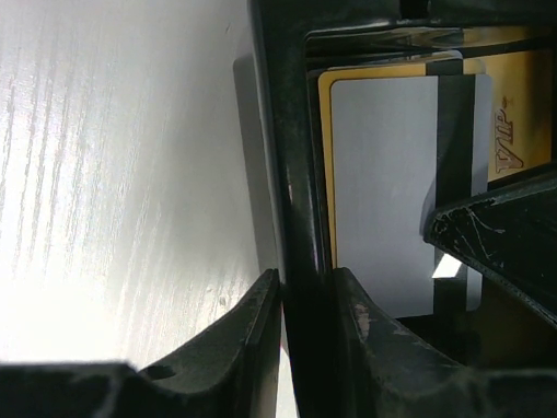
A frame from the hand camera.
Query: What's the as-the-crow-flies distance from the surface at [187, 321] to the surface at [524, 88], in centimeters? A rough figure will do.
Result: About 16 cm, straight-line.
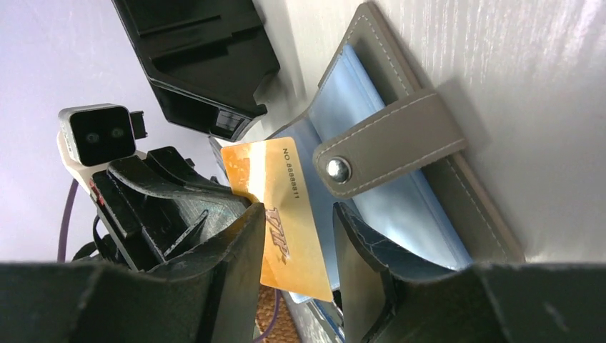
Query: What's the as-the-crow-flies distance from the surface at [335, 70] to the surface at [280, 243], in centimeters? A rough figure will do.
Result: About 9 cm, straight-line.
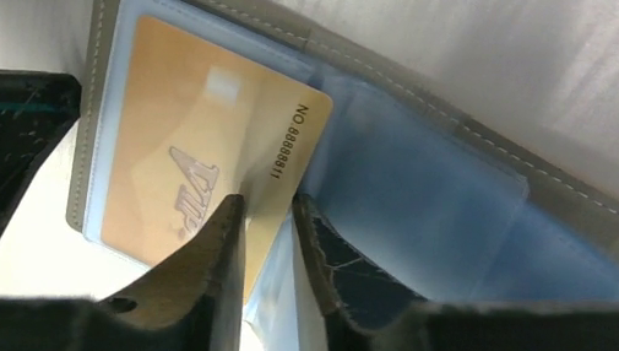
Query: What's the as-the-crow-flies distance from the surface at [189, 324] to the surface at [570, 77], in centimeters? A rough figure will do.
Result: About 10 cm, straight-line.
